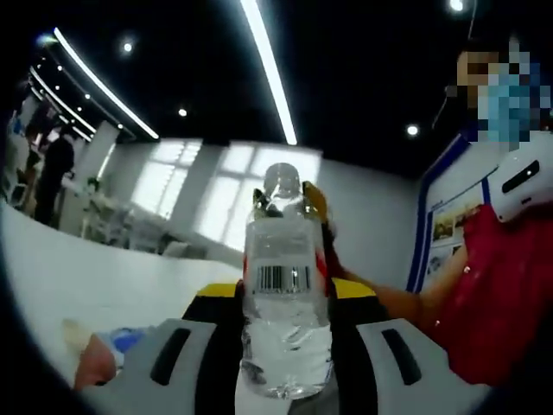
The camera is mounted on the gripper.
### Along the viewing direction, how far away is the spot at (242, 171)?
I'd estimate 2.93 m.

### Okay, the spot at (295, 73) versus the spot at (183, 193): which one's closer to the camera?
The spot at (295, 73) sits closer.

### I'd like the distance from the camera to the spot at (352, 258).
I'd estimate 2.19 m.

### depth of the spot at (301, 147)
It's roughly 2.91 m from the lens.

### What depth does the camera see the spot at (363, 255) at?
2.17 m from the camera.

